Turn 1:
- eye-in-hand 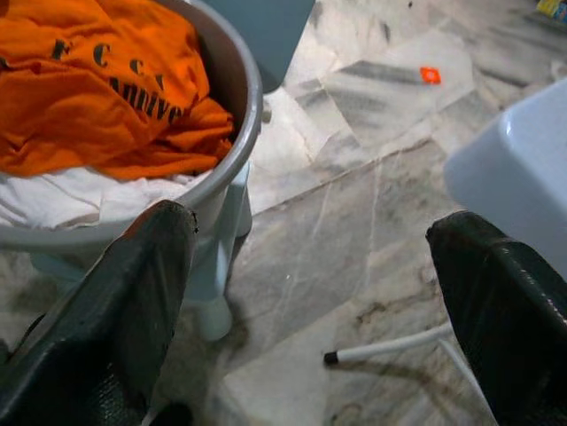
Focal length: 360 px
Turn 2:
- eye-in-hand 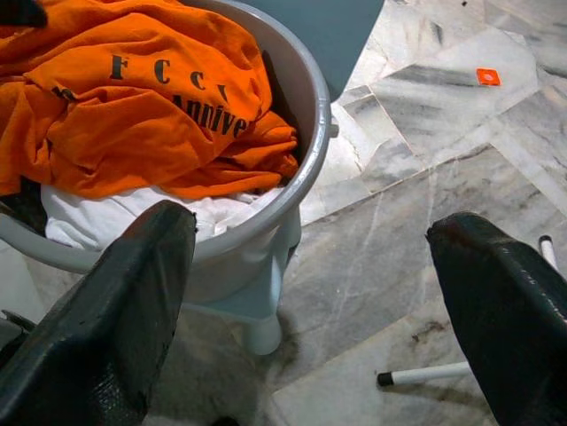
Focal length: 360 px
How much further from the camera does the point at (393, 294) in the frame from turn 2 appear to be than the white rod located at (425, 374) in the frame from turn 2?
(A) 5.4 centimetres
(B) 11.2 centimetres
B

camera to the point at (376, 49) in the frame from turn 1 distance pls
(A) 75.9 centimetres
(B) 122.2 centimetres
B

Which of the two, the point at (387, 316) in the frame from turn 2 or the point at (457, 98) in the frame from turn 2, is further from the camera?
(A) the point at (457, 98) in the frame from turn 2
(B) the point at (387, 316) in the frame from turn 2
A

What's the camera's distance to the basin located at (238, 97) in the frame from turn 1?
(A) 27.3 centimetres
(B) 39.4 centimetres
B

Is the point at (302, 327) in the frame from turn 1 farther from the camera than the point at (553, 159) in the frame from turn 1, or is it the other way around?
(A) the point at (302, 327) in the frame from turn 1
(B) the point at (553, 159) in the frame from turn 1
A

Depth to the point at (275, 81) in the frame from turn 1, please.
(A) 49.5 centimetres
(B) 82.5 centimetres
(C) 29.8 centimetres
A

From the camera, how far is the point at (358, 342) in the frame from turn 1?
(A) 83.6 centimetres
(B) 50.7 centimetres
A

